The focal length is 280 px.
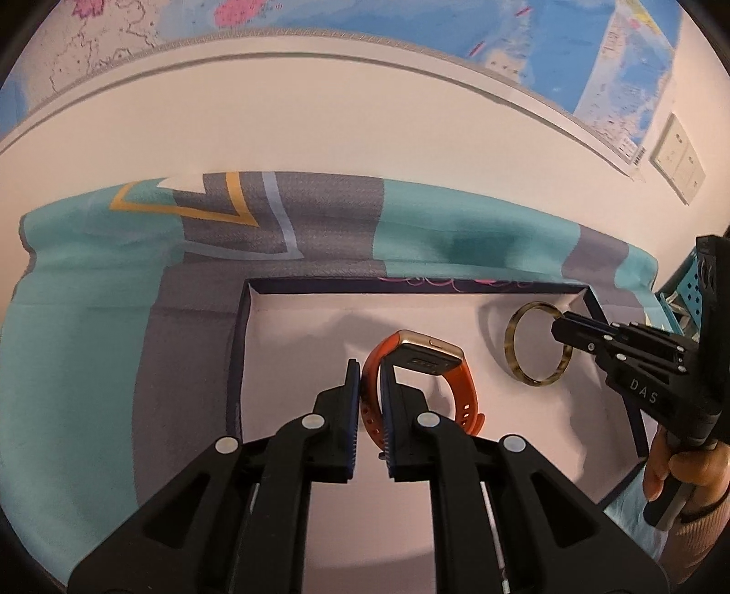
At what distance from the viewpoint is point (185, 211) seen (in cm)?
18.7

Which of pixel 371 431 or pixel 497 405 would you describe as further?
pixel 497 405

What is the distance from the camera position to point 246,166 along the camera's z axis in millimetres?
188

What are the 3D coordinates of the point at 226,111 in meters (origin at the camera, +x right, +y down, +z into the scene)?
(-0.101, -0.131, 0.150)

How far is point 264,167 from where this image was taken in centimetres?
19.3

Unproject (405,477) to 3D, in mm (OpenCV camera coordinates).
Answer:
(10, 48, 62)

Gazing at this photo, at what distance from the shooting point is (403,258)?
0.831 ft

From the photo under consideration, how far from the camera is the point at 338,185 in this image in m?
0.203

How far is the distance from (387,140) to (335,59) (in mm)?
75

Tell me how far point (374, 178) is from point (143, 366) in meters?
0.215

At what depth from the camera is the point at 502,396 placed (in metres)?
0.165

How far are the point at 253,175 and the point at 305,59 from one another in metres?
0.096

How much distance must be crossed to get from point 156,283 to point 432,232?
0.231 m

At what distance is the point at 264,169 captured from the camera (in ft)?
0.637

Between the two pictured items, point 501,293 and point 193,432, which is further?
point 501,293

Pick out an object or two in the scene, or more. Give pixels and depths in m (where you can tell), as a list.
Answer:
- open dark-walled box (242, 329): 0.138 m
- blue perforated basket (682, 285)
- tortoiseshell bangle (510, 341)
- map (410, 27)
- orange-strapped watch (461, 384): 0.138 m

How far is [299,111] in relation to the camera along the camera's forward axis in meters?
0.163

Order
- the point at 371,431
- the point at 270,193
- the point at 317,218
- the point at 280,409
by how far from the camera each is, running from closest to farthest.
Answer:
the point at 371,431
the point at 280,409
the point at 270,193
the point at 317,218
